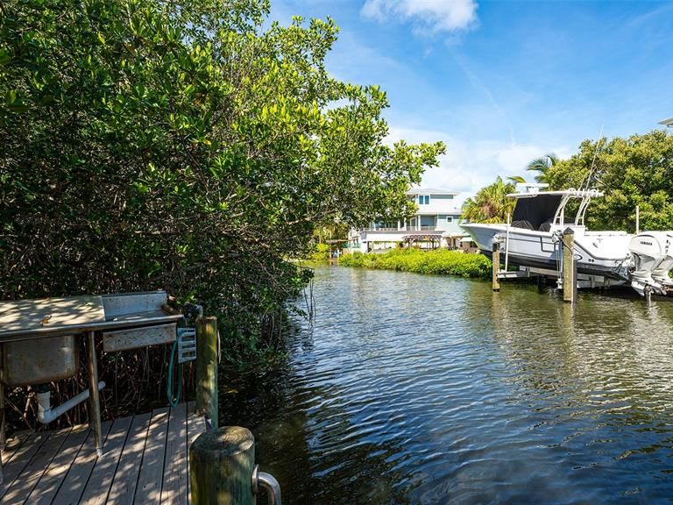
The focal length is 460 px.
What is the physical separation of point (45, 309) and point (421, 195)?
53774 millimetres

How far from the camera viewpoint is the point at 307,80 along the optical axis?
30.4 feet

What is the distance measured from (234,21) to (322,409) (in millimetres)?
7377

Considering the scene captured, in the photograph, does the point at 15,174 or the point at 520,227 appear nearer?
the point at 15,174

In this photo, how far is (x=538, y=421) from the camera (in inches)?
266

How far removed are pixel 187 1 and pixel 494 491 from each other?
8465mm

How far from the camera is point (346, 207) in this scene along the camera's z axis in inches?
286

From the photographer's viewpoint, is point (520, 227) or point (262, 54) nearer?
point (262, 54)

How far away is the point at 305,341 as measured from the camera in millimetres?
12657

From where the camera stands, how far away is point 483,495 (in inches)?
196

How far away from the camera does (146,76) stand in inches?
194

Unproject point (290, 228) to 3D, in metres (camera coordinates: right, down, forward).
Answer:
(-0.70, -0.37, 7.16)

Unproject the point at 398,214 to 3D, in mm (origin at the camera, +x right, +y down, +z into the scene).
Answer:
(1076, -659, 7934)

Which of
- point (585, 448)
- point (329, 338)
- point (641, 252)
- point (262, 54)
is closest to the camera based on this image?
point (585, 448)

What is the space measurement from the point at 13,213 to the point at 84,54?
1903 mm

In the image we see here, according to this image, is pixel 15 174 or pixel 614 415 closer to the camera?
pixel 15 174

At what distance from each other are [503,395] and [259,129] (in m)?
5.98

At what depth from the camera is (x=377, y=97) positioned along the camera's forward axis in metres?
7.17

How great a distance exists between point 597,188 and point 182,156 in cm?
2683

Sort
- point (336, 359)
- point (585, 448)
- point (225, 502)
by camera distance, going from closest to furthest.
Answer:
1. point (225, 502)
2. point (585, 448)
3. point (336, 359)

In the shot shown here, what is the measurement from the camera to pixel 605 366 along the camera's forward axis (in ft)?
30.2

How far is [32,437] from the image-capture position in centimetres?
493

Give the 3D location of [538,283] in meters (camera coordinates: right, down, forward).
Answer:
(10.00, 1.54, 22.34)
